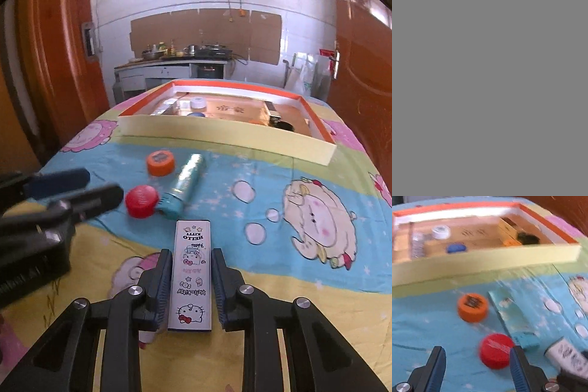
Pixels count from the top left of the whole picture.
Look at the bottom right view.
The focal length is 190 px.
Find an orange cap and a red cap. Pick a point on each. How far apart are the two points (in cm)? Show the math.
Orange cap: pixel (472, 306), depth: about 18.3 cm
Red cap: pixel (495, 354), depth: about 14.6 cm
Gap across the image: about 4.2 cm
Depth gap = 18.3 - 14.6 = 3.7 cm
Straight-line distance = sqrt(gap across the image^2 + depth gap^2) = sqrt(4.2^2 + 3.7^2) = 5.6 cm
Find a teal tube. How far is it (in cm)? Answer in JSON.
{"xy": [513, 321], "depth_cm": 18.4}
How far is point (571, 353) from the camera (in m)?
0.146
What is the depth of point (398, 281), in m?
0.211
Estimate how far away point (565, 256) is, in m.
0.272
